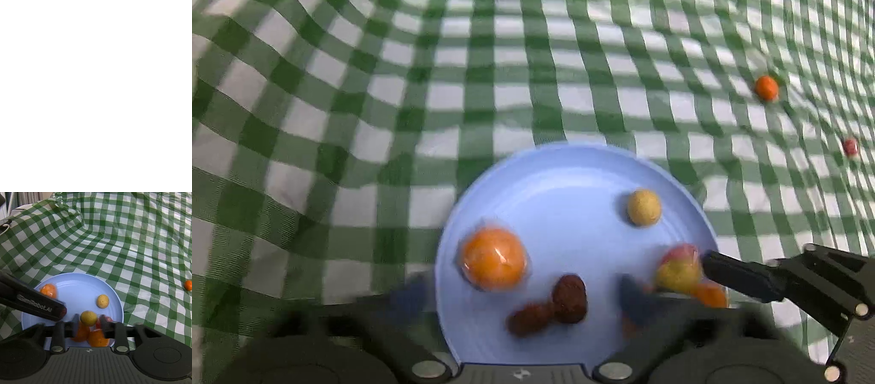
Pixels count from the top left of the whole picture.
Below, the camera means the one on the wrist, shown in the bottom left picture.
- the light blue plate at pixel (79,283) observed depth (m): 0.256
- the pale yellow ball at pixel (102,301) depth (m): 0.217
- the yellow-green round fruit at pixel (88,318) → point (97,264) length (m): 0.219
